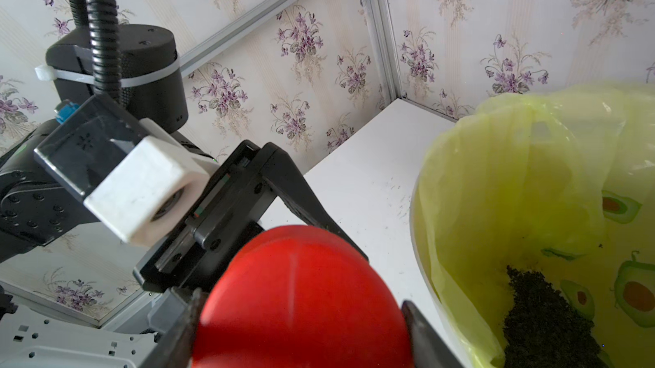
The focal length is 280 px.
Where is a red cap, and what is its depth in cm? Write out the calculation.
Position in the image: (303, 338)
Edge pixels: (201, 316), (402, 316)
Apparent span = 402 − 201 = 201 px
Real span ≈ 6.0 cm
Depth = focal length × real span ÷ apparent span = 280 × 6.0 ÷ 201 = 8.4 cm
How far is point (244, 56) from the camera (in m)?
0.623
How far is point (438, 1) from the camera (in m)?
0.579
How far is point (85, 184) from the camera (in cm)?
9.4
